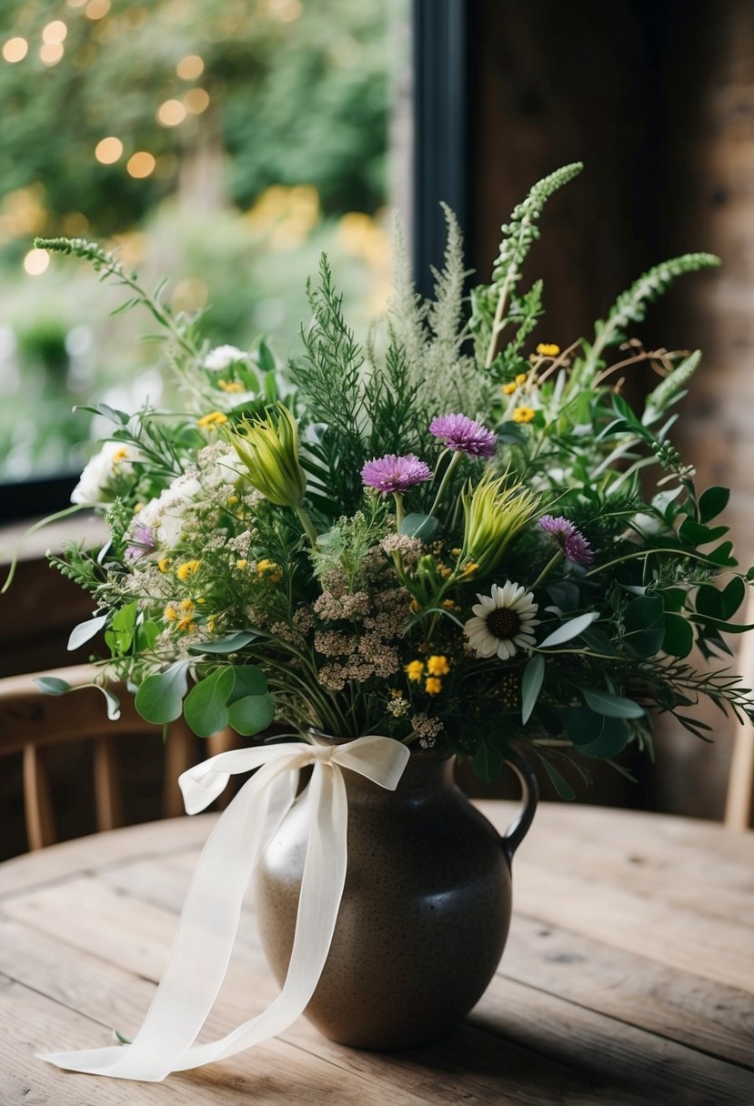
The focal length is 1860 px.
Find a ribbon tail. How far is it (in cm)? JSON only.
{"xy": [199, 935], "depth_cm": 132.7}
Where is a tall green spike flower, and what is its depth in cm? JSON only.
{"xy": [273, 459], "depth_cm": 121.3}
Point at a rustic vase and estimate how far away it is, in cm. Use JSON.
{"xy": [400, 905], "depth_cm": 126.5}
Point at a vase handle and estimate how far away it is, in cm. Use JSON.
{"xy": [525, 808], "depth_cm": 135.2}
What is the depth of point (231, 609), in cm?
124.0
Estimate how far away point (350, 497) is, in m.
1.289
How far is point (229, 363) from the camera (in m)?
1.400
